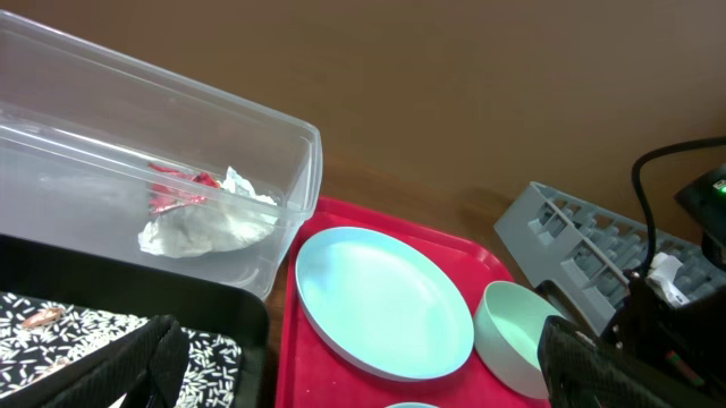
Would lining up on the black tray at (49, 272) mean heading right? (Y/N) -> N.
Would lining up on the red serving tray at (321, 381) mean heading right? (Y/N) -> N.
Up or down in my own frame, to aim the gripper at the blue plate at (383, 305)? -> In gripper coordinates, pointing straight at the blue plate at (383, 305) requires the gripper to move down.
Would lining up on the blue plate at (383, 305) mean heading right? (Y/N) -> Y.
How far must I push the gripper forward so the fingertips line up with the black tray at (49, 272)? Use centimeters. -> 12.0 cm more.
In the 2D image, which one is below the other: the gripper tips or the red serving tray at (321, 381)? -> In the 2D image, the red serving tray at (321, 381) is below the gripper tips.
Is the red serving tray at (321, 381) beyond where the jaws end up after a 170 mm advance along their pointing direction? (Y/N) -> N.
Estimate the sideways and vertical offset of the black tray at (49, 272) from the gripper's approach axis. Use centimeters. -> Go 20.1 cm to the left and 6.9 cm down.
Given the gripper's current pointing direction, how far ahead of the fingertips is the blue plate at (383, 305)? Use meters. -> Looks like 0.211 m.
